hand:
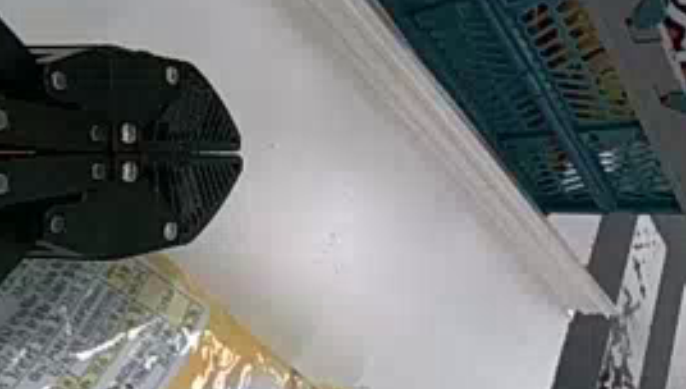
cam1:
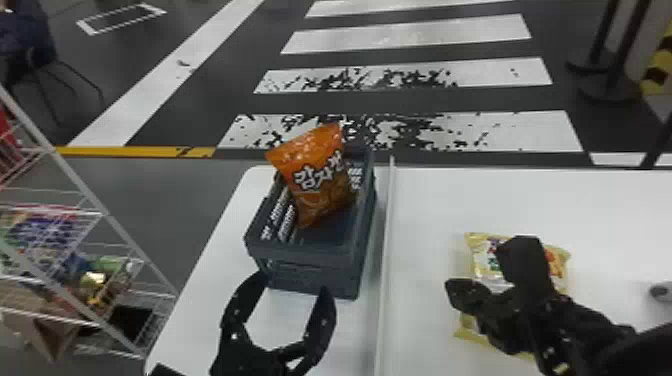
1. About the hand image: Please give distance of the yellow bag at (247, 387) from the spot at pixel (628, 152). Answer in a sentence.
Between the yellow bag at (247, 387) and the spot at pixel (628, 152), the distance is 272 millimetres.
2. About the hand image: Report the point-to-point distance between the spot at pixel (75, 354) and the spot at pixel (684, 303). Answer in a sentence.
The spot at pixel (684, 303) lies at a distance from the spot at pixel (75, 354) of about 3274 millimetres.
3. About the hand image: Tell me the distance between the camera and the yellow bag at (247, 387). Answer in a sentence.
The estimated depth of the yellow bag at (247, 387) from the camera is 269 millimetres.
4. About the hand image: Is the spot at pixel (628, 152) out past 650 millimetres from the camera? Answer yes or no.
No.
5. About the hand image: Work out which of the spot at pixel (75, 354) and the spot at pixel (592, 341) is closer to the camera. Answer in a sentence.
From the camera's viewpoint, the closer of the spot at pixel (75, 354) and the spot at pixel (592, 341) is the spot at pixel (75, 354).
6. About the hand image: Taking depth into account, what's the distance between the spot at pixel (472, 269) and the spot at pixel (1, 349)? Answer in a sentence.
The distance of the spot at pixel (472, 269) from the spot at pixel (1, 349) is about 278 millimetres.
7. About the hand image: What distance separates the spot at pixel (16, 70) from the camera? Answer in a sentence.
Relative to the camera, the spot at pixel (16, 70) sits at a depth of 159 millimetres.
